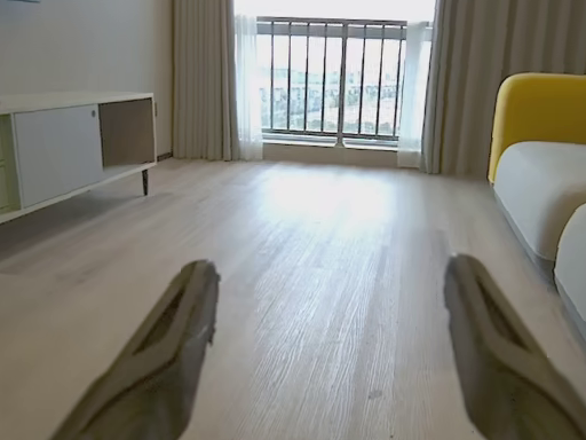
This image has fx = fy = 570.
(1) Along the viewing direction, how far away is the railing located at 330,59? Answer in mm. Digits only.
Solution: 3858
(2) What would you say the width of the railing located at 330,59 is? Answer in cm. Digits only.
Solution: 91.3
